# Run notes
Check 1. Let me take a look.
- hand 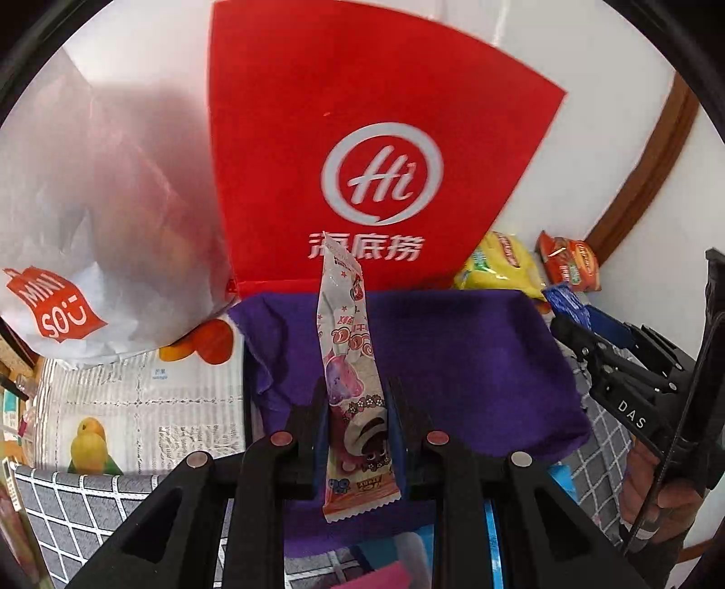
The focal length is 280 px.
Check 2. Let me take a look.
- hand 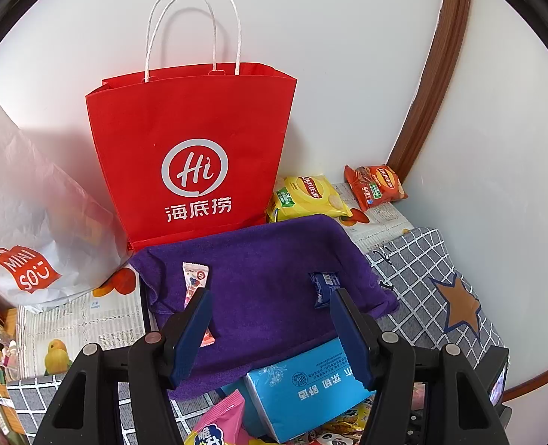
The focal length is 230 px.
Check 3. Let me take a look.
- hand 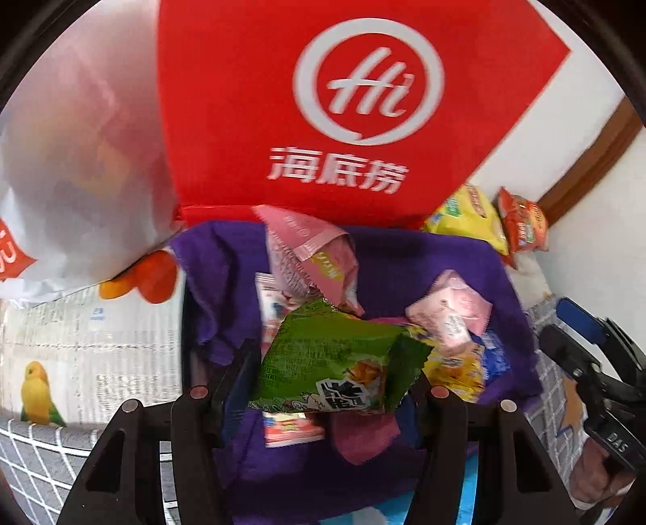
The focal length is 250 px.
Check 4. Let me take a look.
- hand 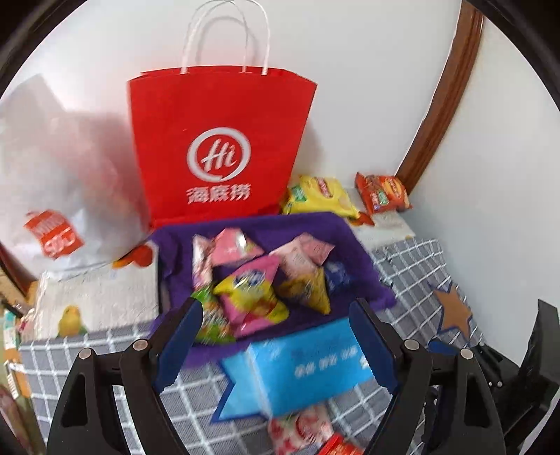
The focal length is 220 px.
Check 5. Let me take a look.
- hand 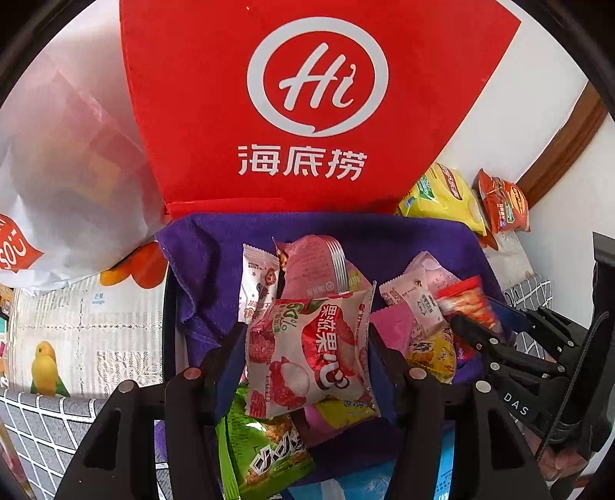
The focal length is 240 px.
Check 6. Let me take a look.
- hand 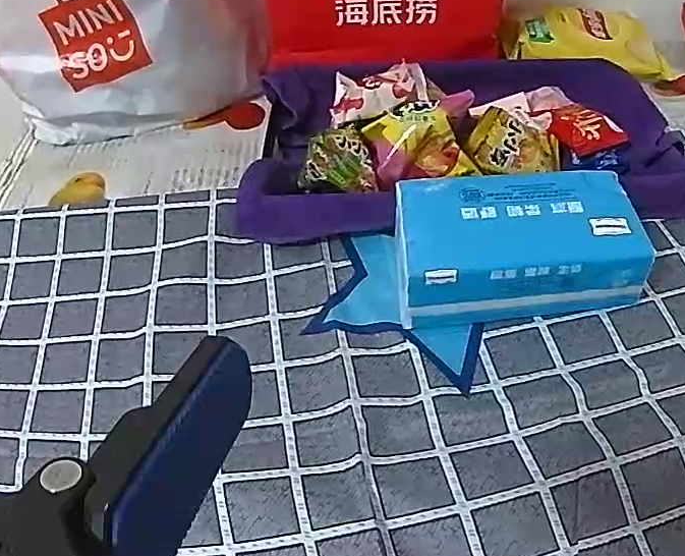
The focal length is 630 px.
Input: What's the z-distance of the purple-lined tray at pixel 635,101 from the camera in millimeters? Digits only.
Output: 513
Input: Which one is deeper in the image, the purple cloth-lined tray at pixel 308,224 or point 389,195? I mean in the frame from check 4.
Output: point 389,195
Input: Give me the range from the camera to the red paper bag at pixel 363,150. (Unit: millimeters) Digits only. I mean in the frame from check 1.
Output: 153
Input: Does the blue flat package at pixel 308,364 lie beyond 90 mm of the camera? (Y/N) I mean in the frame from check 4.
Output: Y
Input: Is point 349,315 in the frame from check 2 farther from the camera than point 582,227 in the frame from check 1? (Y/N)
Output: N
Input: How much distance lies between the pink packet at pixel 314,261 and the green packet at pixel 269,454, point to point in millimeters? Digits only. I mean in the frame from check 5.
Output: 119
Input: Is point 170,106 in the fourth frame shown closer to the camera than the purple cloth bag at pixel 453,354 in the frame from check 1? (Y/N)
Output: Y
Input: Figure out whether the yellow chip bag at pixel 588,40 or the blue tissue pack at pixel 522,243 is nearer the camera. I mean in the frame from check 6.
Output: blue tissue pack
